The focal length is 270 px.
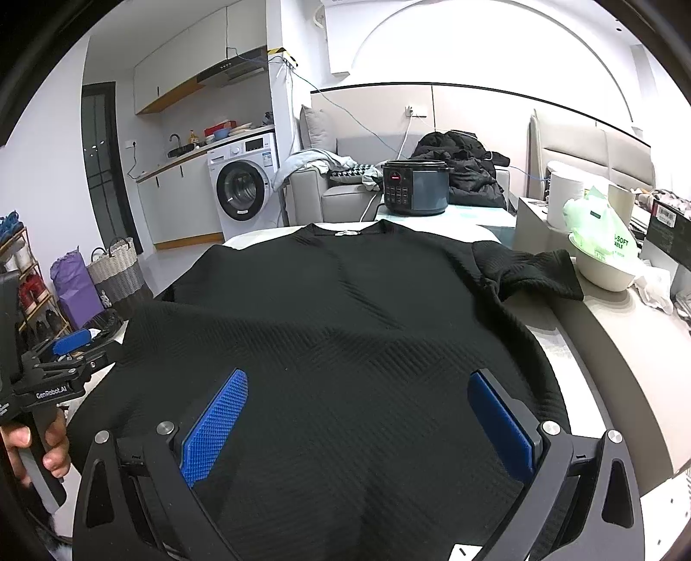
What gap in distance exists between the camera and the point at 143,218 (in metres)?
2.557

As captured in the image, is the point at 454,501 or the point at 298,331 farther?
the point at 298,331

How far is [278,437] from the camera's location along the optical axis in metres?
0.194

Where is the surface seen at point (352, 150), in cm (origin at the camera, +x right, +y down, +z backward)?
(-2.3, -142.9, -230.3)

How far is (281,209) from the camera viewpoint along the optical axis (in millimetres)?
2210

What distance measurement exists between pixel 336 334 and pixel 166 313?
250 millimetres

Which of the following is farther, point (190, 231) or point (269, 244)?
point (190, 231)

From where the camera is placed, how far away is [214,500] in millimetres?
137

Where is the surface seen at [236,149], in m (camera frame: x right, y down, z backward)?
(-1.071, -1.344, -1.953)

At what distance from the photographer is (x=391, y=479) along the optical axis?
0.161 metres

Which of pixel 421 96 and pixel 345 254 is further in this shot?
pixel 421 96

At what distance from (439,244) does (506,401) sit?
0.448 m

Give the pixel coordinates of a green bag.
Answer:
(605,255)

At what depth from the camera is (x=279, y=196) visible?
6.934 feet

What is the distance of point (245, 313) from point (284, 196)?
1.978m

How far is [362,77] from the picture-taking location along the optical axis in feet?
6.589

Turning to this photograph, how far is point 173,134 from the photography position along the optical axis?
2.414m

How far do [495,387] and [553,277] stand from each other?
0.940 ft
